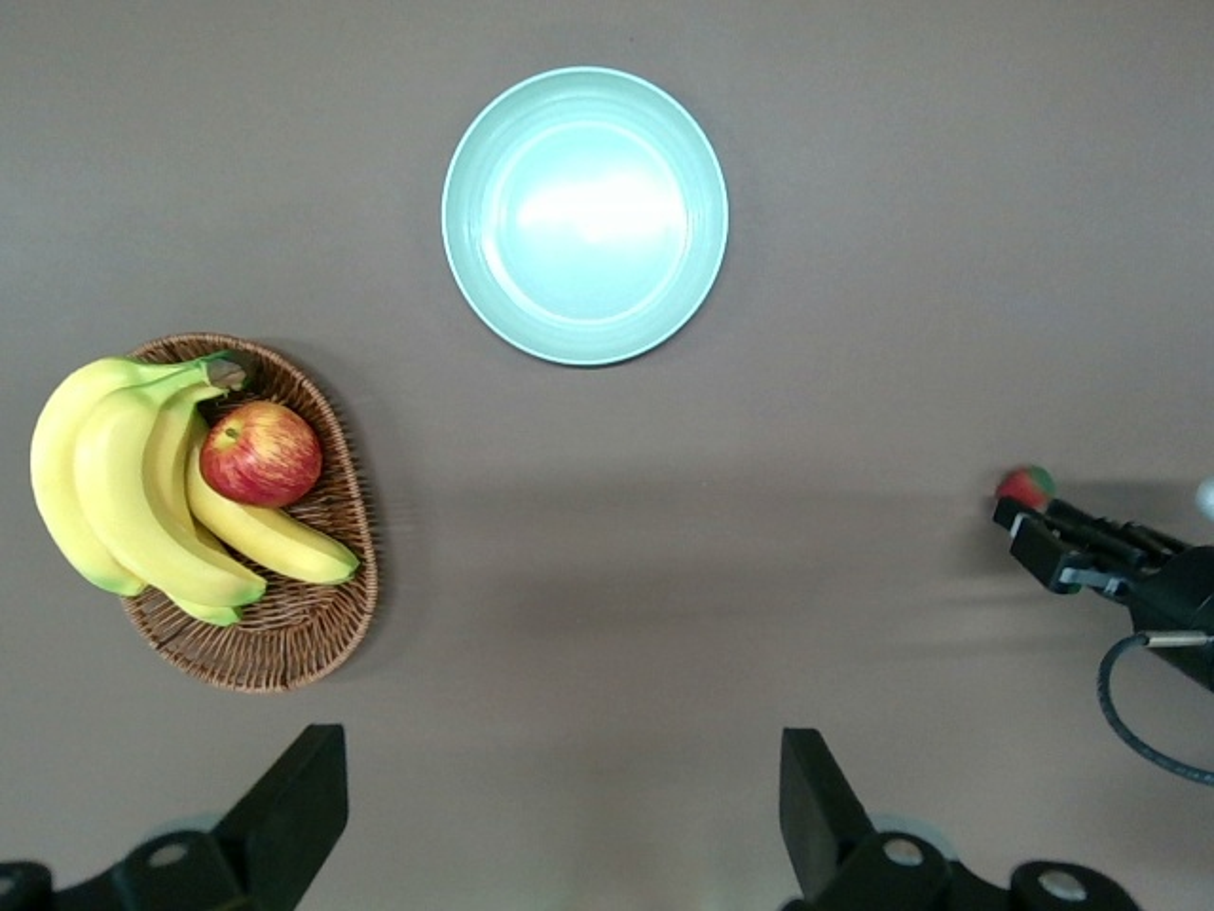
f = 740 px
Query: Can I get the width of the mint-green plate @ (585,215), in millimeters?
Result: around 200 mm
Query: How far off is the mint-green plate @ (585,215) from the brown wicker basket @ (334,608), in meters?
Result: around 0.353 m
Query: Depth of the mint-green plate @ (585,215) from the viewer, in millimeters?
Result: around 520 mm
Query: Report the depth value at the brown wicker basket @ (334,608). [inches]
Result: around 22.5 in
